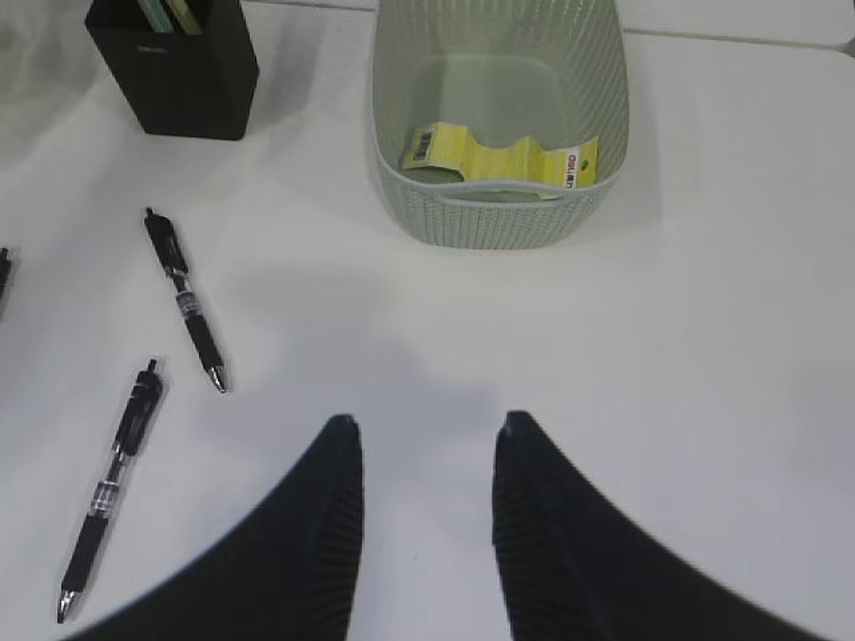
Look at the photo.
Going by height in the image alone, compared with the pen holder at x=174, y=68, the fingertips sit lower.
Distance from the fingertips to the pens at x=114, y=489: 31.9 cm.
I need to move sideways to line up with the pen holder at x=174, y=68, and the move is 15.3 cm left.
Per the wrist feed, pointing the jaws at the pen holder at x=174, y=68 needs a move up.
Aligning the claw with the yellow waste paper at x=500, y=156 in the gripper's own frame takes 6.2 cm right and 3.3 cm down.
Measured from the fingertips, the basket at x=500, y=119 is 41.2 cm away.
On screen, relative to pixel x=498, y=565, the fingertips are higher.
